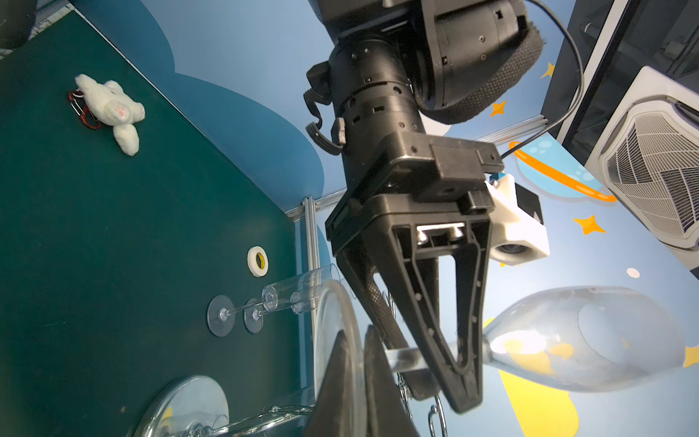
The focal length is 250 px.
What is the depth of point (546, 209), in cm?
69.3
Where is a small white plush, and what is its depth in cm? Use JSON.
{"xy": [113, 106], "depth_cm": 35.6}
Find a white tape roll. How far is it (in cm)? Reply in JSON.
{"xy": [258, 263], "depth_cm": 63.7}
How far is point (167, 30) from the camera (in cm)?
48.8
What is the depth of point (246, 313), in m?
0.54
